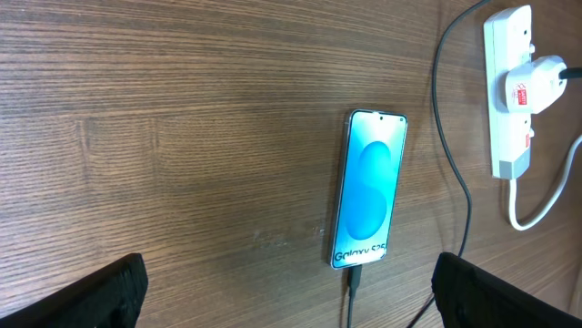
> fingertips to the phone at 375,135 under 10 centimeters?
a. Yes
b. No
b
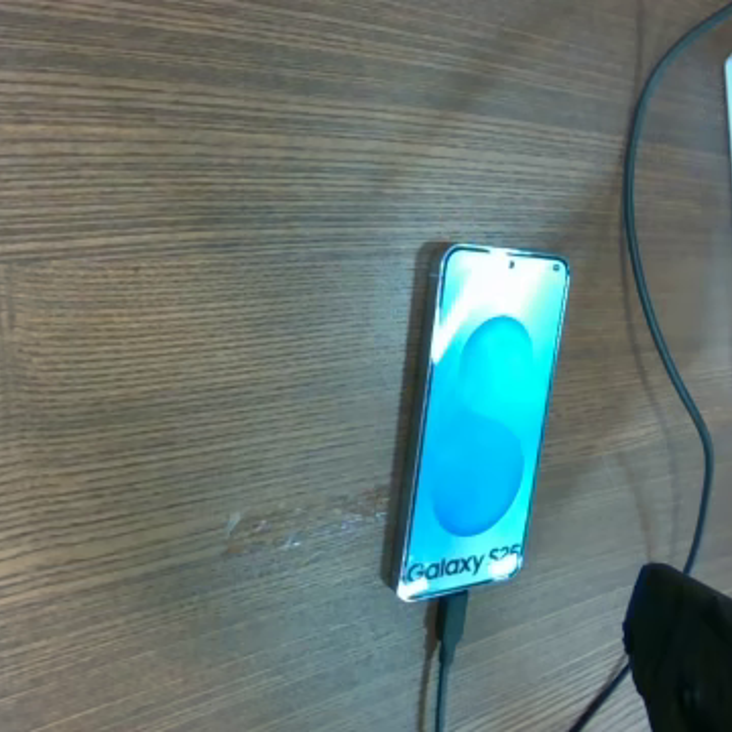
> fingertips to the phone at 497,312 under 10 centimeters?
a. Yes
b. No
b
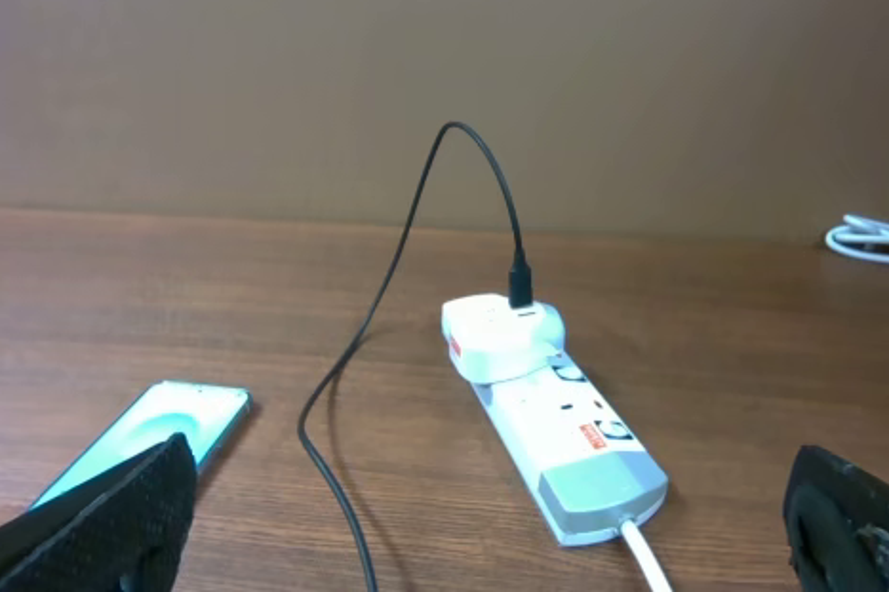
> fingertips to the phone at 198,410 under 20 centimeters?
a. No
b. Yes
a
